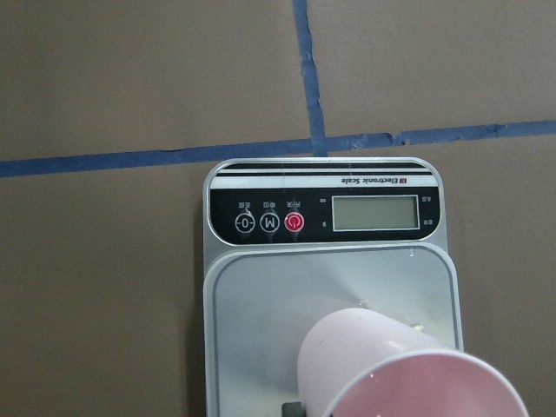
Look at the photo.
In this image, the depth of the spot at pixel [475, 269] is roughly 27 cm.
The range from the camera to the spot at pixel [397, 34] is 28 cm.
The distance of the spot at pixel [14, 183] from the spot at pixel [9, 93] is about 6 cm.
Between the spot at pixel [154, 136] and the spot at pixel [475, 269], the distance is 23 cm.
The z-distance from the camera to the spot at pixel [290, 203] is 24 cm.
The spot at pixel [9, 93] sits 25 cm from the camera.
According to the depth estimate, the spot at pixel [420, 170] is 25 cm from the camera.
